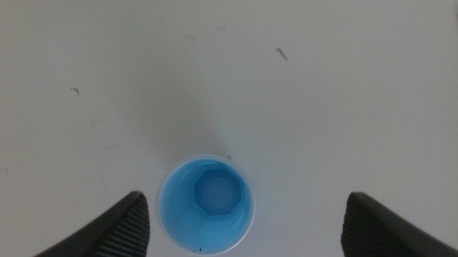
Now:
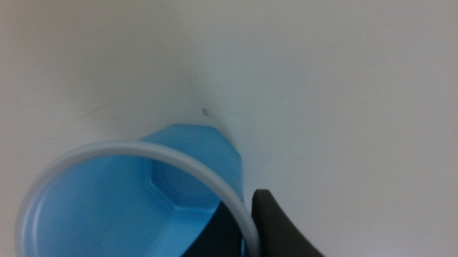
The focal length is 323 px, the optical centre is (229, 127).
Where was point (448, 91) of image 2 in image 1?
[360, 146]
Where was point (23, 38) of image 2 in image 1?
[138, 119]
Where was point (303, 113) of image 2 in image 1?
[285, 158]
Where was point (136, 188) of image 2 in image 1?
[193, 199]
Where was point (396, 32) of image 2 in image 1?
[328, 117]
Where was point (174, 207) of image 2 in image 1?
[213, 213]
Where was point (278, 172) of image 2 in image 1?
[272, 193]
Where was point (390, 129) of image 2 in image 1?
[332, 167]
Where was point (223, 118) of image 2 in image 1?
[242, 161]
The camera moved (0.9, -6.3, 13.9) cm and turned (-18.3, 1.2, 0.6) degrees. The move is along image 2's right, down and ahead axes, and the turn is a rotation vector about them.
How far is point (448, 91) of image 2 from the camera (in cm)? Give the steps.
In image 1: (360, 146)
Lens distortion: small
Corrected for the turn = (360, 146) rotated by (18.3, -1.2, -0.6) degrees = (356, 40)
Shift in x = 356 - 448 = -92 px
Pixels from centre = 356 - 229 = 127 px
Depth = (focal length × move right - pixels from centre × move ahead) / shift = (323 × 0.9 - 127 × 13.9) / (-92) = (290.7 - 1765.3) / (-92) = -1474.6 / (-92) = 16.0 cm
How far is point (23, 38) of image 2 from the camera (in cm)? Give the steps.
In image 1: (138, 119)
Lens distortion: small
Corrected for the turn = (138, 119) rotated by (18.3, -1.2, -0.6) degrees = (124, 12)
Shift in x = 124 - 23 = 101 px
Pixels from centre = 124 - 229 = -105 px
Depth = (focal length × move right - pixels from centre × move ahead) / shift = (323 × 0.9 - (-105) × 13.9) / 101 = (290.7 - (-1459.5)) / 101 = 1750.2 / 101 = 17.3 cm
